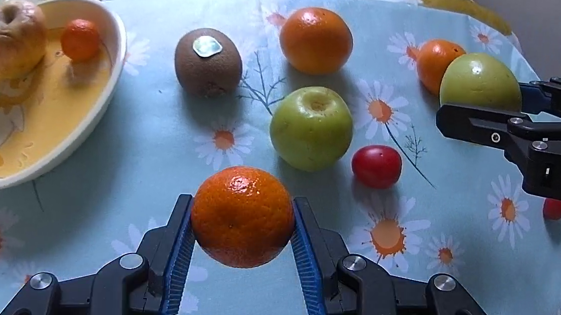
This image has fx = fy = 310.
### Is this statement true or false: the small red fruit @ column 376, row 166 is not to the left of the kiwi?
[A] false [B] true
B

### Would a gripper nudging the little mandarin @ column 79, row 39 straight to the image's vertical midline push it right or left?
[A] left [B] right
B

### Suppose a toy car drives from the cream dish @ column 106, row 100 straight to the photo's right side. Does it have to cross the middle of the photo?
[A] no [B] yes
B

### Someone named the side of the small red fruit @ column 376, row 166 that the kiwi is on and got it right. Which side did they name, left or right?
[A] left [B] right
A

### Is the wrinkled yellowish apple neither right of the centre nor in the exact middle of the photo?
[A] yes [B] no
A

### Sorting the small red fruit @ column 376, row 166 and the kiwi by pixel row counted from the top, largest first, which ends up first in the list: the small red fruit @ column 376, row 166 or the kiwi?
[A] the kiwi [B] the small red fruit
B

